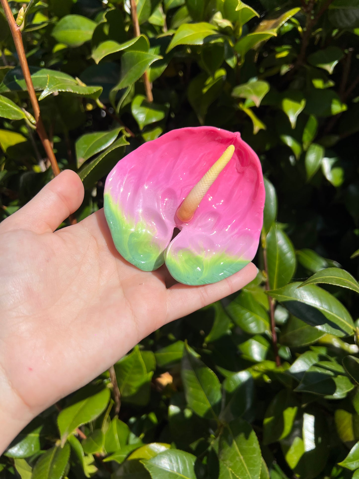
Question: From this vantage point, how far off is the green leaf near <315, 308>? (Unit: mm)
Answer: ~254 millimeters.

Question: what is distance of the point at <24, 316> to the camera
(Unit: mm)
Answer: ~250 millimeters.

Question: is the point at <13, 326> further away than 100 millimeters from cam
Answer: Yep.

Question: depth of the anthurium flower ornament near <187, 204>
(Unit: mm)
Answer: ~270 millimeters.

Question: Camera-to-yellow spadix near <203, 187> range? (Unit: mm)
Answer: ~260 millimeters.

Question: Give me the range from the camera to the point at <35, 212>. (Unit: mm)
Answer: ~267 millimeters.

